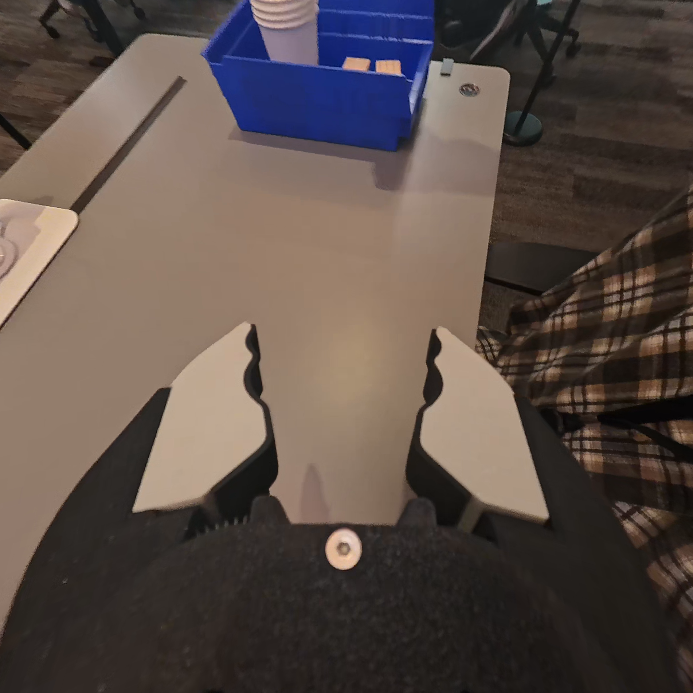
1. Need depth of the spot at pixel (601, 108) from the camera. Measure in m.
I'd estimate 1.602 metres.
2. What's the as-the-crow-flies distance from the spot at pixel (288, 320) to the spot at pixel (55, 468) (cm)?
About 28.0 centimetres, straight-line.
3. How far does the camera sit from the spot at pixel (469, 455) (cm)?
6.9 centimetres from the camera.
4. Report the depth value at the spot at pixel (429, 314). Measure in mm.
346 millimetres.
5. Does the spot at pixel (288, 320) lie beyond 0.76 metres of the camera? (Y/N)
N
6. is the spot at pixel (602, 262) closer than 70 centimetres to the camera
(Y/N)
Y
